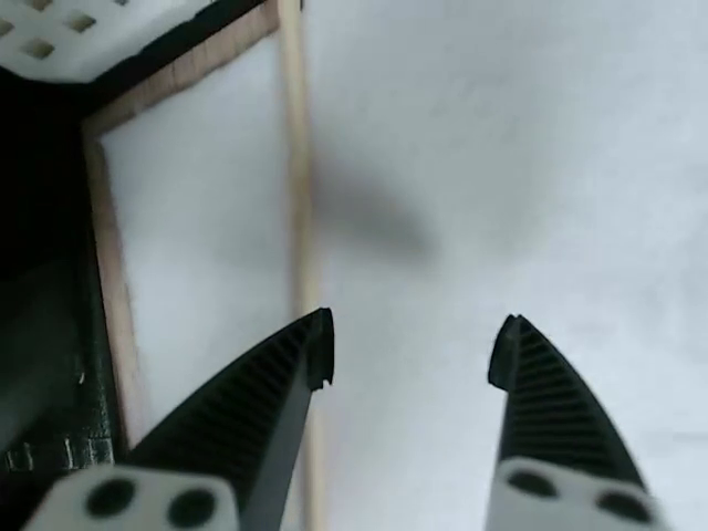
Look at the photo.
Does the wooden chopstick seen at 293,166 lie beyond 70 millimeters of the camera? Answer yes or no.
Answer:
yes
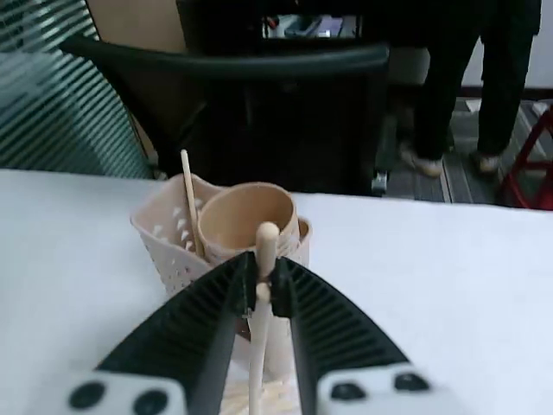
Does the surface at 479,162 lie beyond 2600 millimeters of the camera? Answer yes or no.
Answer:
no
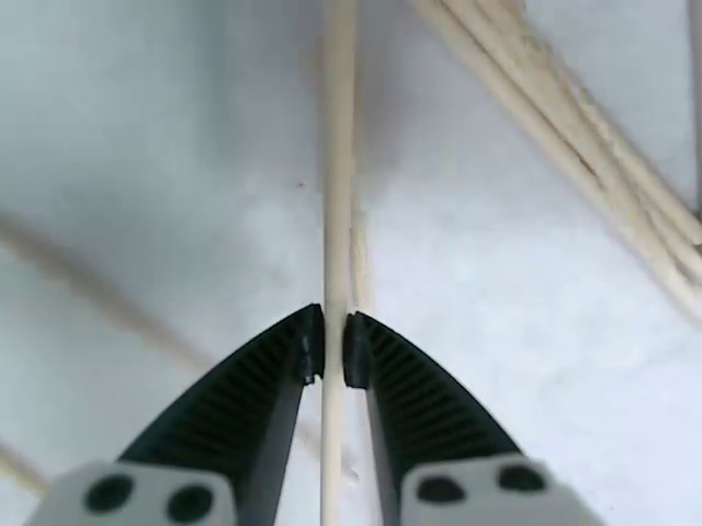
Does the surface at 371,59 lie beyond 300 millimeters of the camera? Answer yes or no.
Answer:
no
